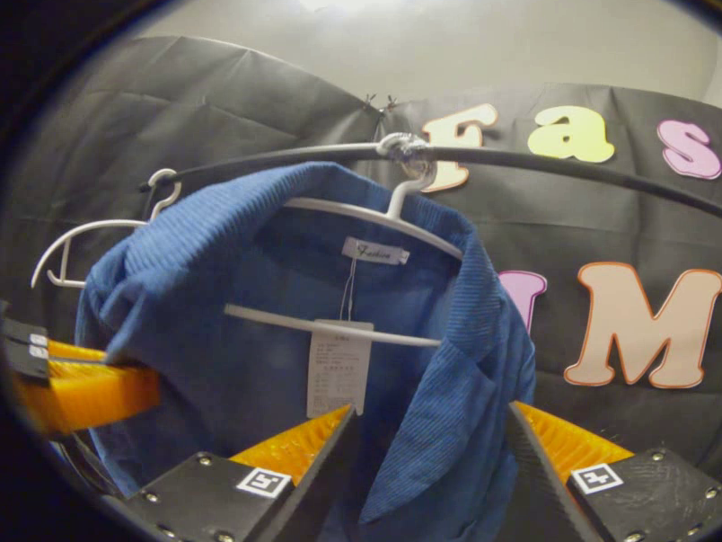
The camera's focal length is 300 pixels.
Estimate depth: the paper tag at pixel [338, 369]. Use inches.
Roughly 7.1in
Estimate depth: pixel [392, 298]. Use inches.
Roughly 9.5in
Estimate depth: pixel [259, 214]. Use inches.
Roughly 5.5in
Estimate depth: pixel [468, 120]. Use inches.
Roughly 30.5in
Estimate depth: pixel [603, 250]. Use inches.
Roughly 17.2in
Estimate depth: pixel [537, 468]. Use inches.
Roughly 2.5in
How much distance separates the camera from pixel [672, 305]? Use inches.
Roughly 11.8in
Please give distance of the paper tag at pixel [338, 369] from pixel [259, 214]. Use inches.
Roughly 4.7in
